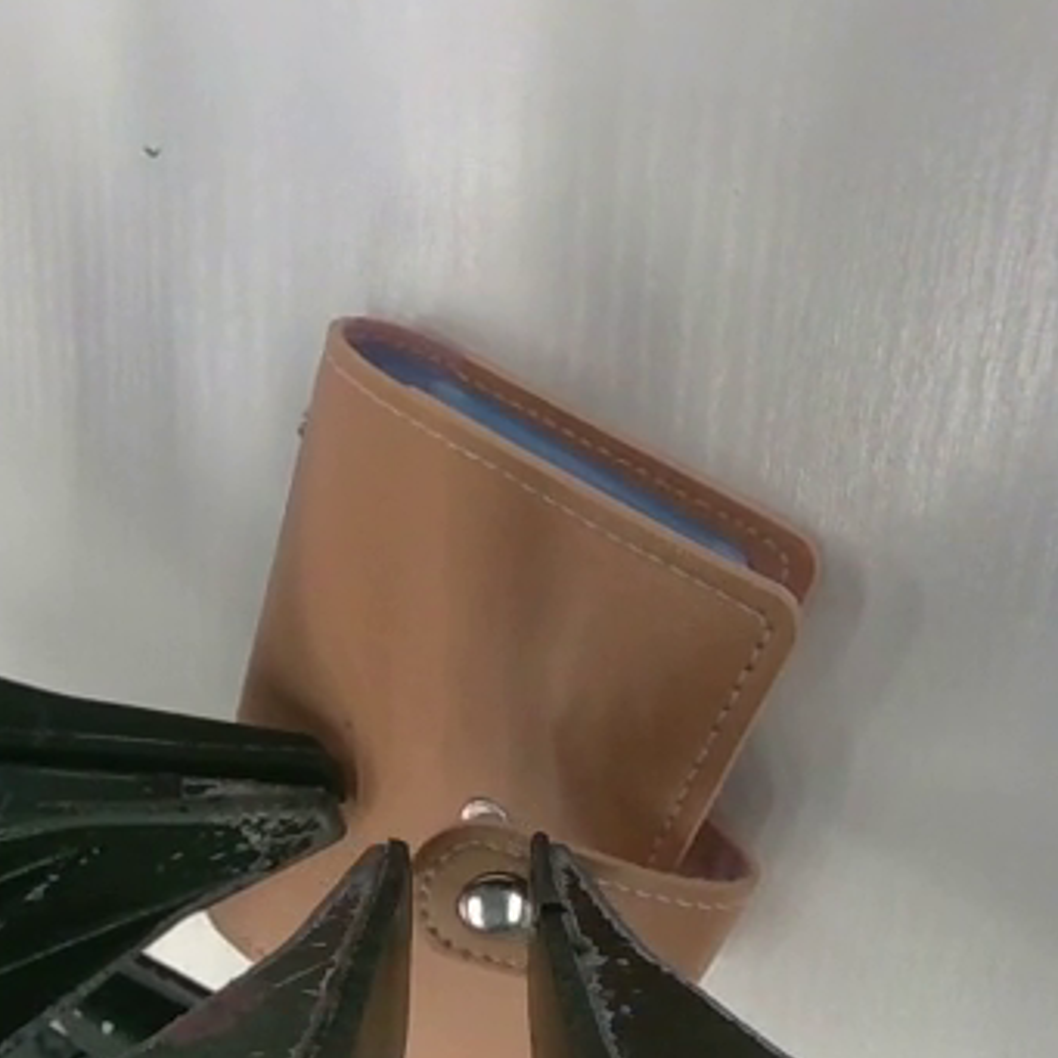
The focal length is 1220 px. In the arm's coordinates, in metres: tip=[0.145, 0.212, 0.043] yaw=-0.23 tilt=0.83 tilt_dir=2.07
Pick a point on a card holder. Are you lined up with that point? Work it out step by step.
Card holder: pixel (532, 628)
Spot straight below the gripper: (542, 826)
Gap right in the image ≈ -0.001 m
Gap up in the image ≈ 0.027 m
Image right, in the arm's axes = (cos(yaw), sin(yaw)) = (cos(-0.23), sin(-0.23)) = (0.974, -0.228)
Image up, in the arm's axes = (-sin(yaw), cos(yaw)) = (0.228, 0.974)
Move = gap right × image right + gap up × image up = -0.001 × (0.974, -0.228) + 0.027 × (0.228, 0.974) = (0.005, 0.027) m
Goal = tip + move = (0.145, 0.212) + (0.005, 0.027) = (0.150, 0.239) m
Distance to move = √(0.005² + 0.027²) = 0.027 m
Lined up (within 0.02 m)? 0.027 ≥ 0.02, so no
